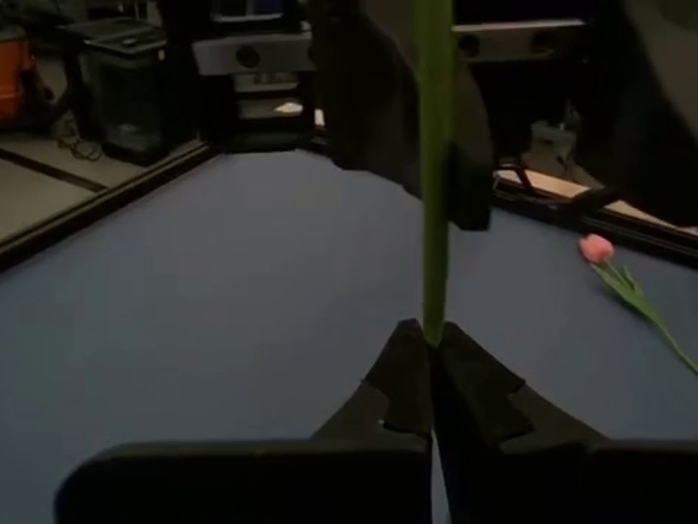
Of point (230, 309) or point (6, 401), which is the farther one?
point (230, 309)

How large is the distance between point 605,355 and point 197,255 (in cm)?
42.9

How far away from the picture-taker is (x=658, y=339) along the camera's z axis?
1.555 ft

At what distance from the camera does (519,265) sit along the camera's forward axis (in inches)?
22.05

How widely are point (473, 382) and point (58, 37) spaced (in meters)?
2.847

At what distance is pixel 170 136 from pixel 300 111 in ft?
8.527

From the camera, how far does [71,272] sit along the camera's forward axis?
467mm

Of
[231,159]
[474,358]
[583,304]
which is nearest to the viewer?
[474,358]

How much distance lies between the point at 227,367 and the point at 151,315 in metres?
0.093

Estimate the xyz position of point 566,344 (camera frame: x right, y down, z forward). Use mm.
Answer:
(218, 83, 453)

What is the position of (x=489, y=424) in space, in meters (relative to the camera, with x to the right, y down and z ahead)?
(0.019, 0.022, 0.062)

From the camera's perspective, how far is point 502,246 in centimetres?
59.0

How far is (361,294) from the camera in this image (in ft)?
1.588

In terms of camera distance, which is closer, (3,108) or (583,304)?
(583,304)

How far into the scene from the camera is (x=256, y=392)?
374 millimetres

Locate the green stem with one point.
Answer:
(434, 173)

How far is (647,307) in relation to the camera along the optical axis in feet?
1.644

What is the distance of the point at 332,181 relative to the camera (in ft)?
2.235
